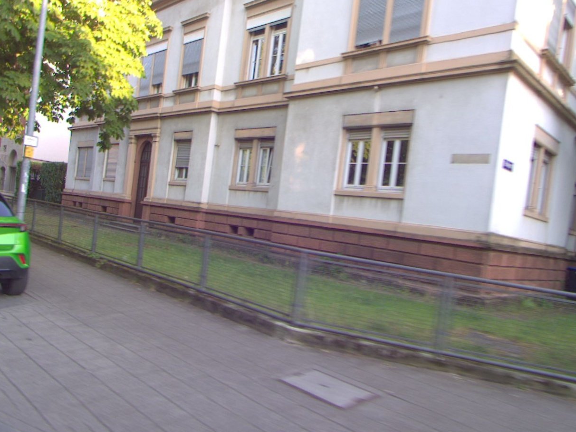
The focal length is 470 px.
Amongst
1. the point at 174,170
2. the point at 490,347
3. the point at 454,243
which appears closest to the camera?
the point at 490,347

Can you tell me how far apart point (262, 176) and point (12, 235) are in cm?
1008

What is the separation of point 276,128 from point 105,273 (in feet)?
26.0

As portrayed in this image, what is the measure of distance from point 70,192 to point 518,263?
22918mm

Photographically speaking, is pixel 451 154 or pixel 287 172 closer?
pixel 451 154

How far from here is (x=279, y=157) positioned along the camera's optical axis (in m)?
14.8

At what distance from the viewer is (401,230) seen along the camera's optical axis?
1075 centimetres

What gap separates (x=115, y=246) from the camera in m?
11.8

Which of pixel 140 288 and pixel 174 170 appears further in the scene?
pixel 174 170

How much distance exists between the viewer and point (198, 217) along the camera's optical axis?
1679 cm

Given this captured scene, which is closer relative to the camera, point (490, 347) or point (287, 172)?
point (490, 347)

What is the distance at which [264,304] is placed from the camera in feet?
22.5

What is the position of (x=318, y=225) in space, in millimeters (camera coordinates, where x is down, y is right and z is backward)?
(247, 810, -12464)

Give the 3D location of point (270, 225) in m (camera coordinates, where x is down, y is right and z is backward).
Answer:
(0.28, -0.56, -14.62)

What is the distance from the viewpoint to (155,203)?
18.7 meters

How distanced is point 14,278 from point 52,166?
76.6 ft

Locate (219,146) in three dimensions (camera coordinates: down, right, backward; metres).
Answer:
(-2.41, -2.47, -16.89)

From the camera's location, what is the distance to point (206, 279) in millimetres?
7150

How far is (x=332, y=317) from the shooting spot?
6.57m

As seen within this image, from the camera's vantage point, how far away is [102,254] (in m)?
9.49

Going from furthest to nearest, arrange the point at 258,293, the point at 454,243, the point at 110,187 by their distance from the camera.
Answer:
the point at 110,187
the point at 454,243
the point at 258,293

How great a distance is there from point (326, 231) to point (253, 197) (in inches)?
157

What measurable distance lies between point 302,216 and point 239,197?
3727 mm
